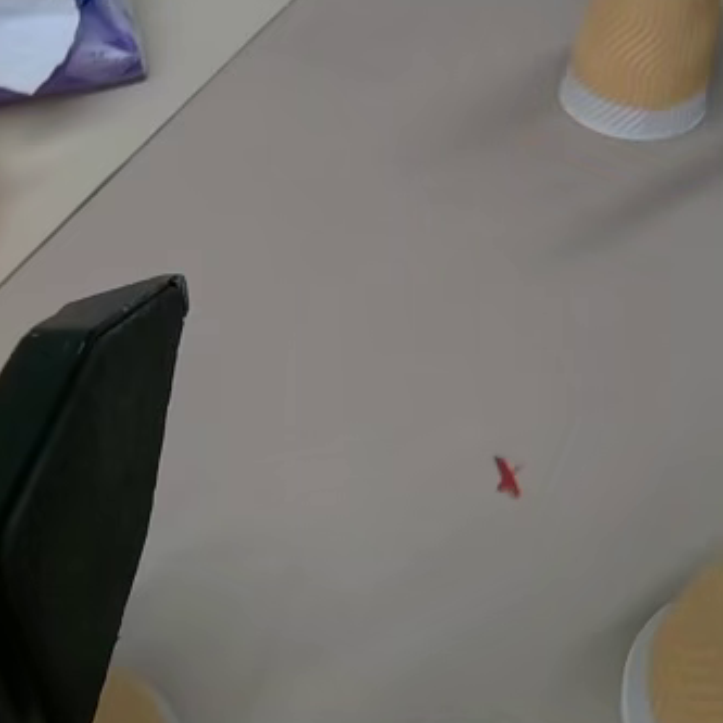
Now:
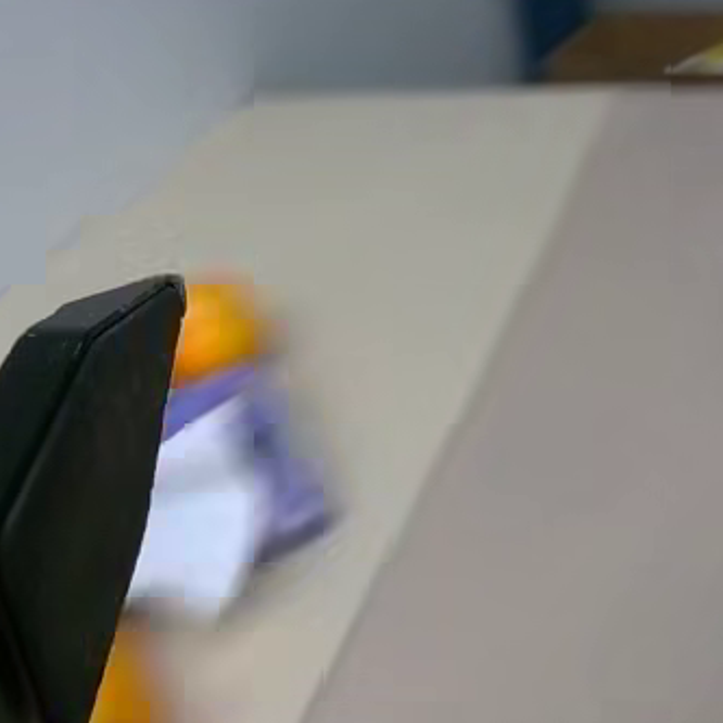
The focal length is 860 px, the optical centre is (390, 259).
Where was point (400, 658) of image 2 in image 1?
[174, 167]
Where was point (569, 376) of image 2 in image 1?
[375, 2]
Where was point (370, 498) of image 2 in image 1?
[176, 64]
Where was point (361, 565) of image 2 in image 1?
[157, 107]
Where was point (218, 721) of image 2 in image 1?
[11, 193]
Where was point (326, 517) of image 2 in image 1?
[135, 73]
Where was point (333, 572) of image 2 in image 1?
[131, 109]
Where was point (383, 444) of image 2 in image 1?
[198, 29]
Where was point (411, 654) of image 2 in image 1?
[183, 165]
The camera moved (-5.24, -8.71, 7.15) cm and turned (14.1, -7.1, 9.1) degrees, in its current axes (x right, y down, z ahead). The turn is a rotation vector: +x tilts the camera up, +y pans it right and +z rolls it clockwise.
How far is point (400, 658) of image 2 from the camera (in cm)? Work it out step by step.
In image 1: (174, 167)
Lens distortion: small
With the camera's turn undone = (174, 167) rotated by (-14.1, 7.1, -9.1) degrees = (288, 405)
Shift in y = 405 - 658 = -253 px
Pixels from centre = 405 - 259 = 146 px
Depth = (focal length × move down - pixels from centre × move ahead) / shift = (860 × (-8.71) - 146 × 7.15) / (-253) = (-7490.6 - 1043.9) / (-253) = -8534.5 / (-253) = 33.7 cm
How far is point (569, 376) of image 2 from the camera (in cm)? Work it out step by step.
In image 1: (375, 2)
Lens distortion: small
With the camera's turn undone = (375, 2) rotated by (-14.1, 7.1, -9.1) degrees = (458, 217)
Shift in y = 217 - 376 = -159 px
Pixels from centre = 217 - 259 = -42 px
Depth = (focal length × move down - pixels from centre × move ahead) / shift = (860 × (-8.71) - (-42) × 7.15) / (-159) = (-7490.6 - (-300.3)) / (-159) = -7190.3 / (-159) = 45.2 cm
